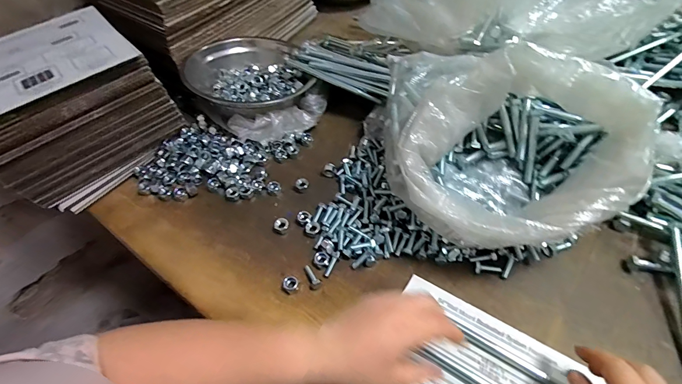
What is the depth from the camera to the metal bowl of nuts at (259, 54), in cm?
57.5
